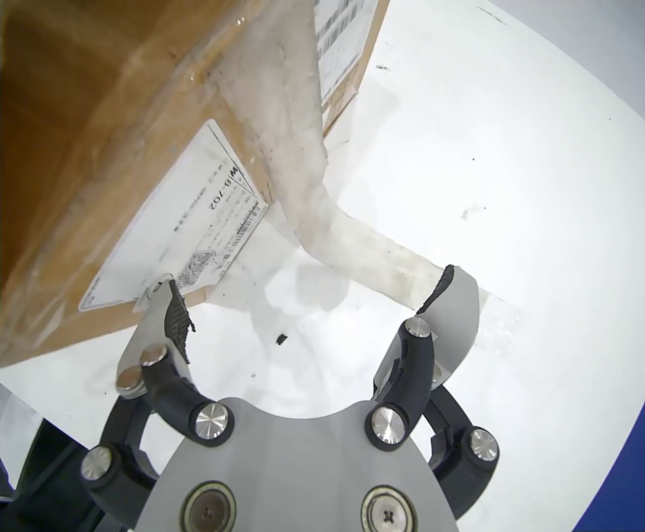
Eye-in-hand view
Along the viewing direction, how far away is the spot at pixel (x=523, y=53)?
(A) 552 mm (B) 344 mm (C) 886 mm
(C)
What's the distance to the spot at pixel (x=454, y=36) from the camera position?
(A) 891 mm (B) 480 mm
(A)
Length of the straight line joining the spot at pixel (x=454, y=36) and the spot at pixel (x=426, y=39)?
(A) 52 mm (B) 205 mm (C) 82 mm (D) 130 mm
(D)
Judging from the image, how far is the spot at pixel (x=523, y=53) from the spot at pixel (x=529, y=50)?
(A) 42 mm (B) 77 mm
(A)
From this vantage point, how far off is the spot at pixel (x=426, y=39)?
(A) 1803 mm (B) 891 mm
(B)
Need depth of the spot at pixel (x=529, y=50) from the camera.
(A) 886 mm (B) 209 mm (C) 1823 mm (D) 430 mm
(A)
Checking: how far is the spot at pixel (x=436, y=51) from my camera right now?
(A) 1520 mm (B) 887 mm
(B)
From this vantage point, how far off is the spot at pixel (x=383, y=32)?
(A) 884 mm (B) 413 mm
(A)
